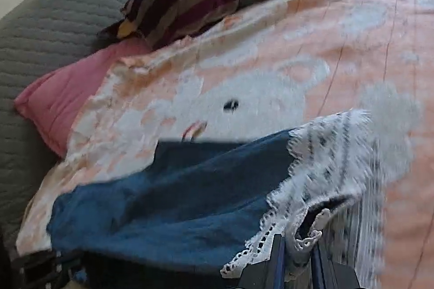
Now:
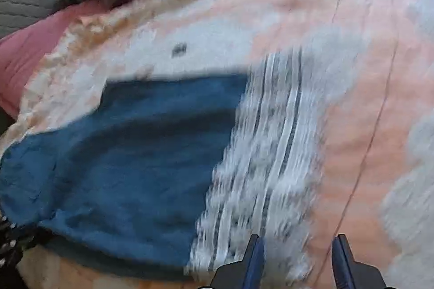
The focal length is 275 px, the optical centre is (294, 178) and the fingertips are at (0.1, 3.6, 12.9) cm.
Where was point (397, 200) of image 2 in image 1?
out of view
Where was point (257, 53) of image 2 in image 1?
[311, 117]
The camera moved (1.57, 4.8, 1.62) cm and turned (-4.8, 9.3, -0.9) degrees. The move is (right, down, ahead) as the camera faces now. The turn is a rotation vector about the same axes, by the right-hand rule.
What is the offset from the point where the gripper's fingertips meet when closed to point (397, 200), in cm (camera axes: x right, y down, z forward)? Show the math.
Match in image 1: out of view, so can't triangulate
Depth by eye ≈ 15.6 cm
Right of the camera ≈ 6.2 cm
Down from the camera ≈ 1.3 cm
Offset = (right, down, depth) − fingertips = (6.2, 1.3, 15.6) − (0.1, 3.6, 12.9) = (6.1, -2.3, 2.7) cm
Between the fingers? no
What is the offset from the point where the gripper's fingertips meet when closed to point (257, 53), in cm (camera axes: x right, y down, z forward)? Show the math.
Match in image 1: (311, 117)
Lens distortion: too large to triangulate
Depth by eye ≈ 30.2 cm
Right of the camera ≈ -4.4 cm
Down from the camera ≈ -15.0 cm
Offset = (right, down, depth) − fingertips = (-4.4, -15.0, 30.2) − (0.1, 3.6, 12.9) = (-4.5, -18.6, 17.3) cm
Between the fingers? no
